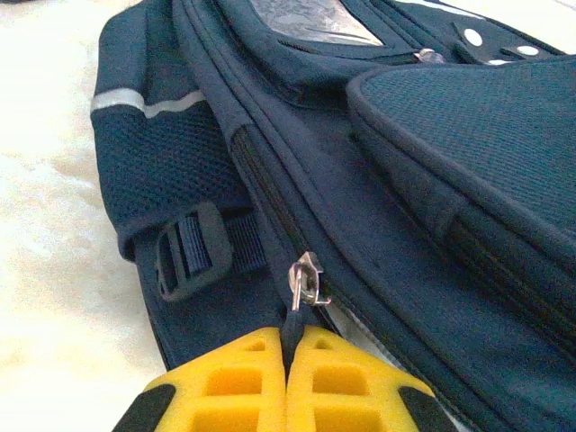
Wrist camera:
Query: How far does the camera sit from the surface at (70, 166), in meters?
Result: Roughly 0.223 meters.
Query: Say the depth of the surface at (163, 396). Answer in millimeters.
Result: About 60 millimeters from the camera.
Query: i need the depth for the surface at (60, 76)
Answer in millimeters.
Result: I'd say 239 millimeters.
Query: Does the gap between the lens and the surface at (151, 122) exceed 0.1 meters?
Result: Yes
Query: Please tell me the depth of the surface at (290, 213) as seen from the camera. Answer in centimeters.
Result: It's about 11.1 centimeters away.
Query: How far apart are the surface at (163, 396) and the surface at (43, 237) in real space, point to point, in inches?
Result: 7.4 inches
